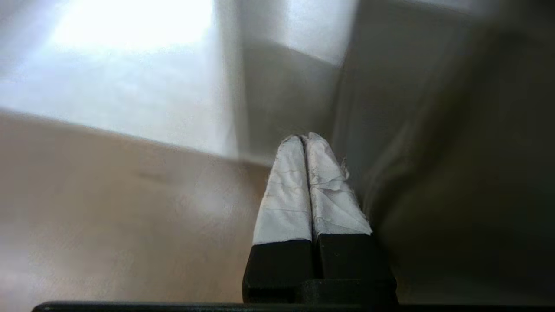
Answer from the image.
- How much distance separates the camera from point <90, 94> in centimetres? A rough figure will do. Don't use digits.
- Ninety-nine centimetres
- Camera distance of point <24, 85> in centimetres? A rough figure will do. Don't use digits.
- Ninety-eight centimetres
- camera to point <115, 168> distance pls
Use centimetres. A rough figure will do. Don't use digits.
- Eighty-six centimetres
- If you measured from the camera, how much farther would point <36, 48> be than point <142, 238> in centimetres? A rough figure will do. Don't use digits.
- Thirty-one centimetres
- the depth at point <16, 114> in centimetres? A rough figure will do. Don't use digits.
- Ninety-two centimetres
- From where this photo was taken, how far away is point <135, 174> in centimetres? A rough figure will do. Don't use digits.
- Eighty-five centimetres
